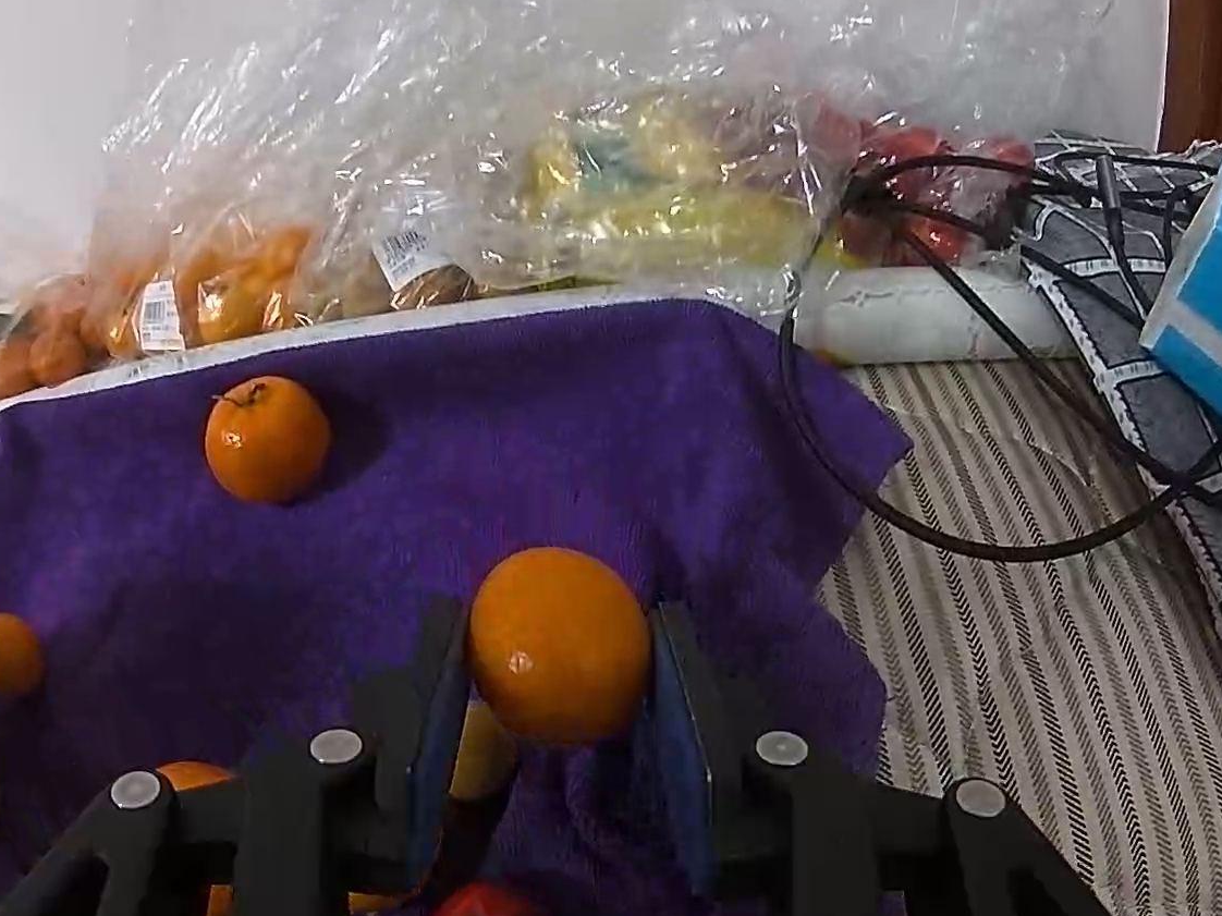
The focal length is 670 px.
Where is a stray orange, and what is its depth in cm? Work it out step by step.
Location: (554, 626)
Endpoints: (468, 645), (649, 645)
Apparent size = 649 − 468 = 181 px
Physical size ≈ 2.9 cm
Depth = focal length × physical size / apparent size = 670 × 2.9 / 181 = 10.7 cm
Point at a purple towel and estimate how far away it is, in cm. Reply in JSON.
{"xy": [197, 622], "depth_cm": 18.9}
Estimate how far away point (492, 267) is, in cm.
22.9
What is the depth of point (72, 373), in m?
0.335
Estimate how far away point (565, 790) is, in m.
0.128
